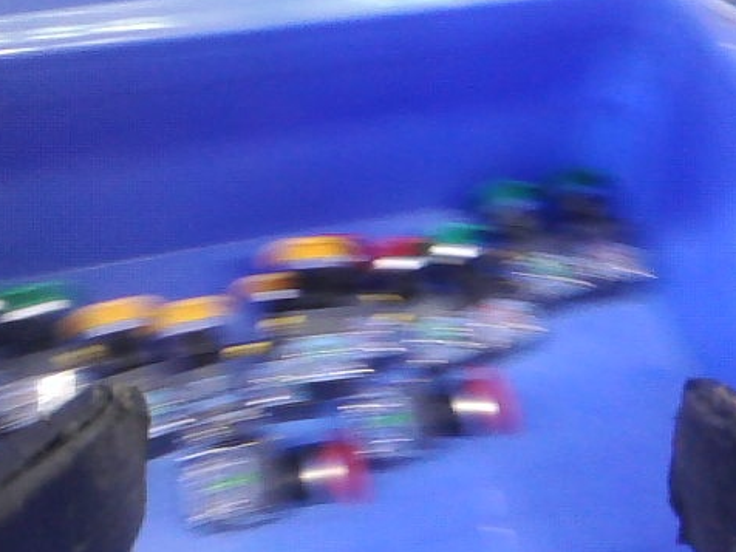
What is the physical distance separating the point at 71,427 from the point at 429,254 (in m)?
0.346

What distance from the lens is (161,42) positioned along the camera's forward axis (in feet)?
1.073

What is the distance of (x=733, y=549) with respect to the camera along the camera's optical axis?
87mm

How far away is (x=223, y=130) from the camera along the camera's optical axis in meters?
0.376

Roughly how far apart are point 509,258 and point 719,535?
34.3 cm

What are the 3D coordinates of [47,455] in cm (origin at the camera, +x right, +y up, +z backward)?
(-3.3, -1.8, -8.1)

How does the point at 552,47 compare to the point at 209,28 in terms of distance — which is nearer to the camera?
the point at 209,28

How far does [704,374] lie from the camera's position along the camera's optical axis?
41.5 centimetres

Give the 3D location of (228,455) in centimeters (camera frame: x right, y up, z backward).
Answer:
(-6.7, -8.6, -37.2)

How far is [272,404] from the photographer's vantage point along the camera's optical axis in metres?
0.380

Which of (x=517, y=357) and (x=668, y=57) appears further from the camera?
(x=517, y=357)

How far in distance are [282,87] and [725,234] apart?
228 mm

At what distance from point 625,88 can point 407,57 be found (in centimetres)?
13.2

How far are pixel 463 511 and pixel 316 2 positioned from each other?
25.4cm

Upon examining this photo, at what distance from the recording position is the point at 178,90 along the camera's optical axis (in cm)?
35.0

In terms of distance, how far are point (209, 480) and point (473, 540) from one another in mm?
131

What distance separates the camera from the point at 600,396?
1.355 feet

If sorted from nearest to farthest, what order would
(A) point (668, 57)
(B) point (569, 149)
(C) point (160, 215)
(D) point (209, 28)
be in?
(D) point (209, 28)
(A) point (668, 57)
(C) point (160, 215)
(B) point (569, 149)

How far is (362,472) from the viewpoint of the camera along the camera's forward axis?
0.381 m

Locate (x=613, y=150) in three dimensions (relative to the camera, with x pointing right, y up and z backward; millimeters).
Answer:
(146, 75, -446)

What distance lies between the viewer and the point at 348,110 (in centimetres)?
38.5

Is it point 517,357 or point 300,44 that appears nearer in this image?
point 300,44

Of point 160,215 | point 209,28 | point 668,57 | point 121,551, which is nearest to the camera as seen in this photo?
point 121,551
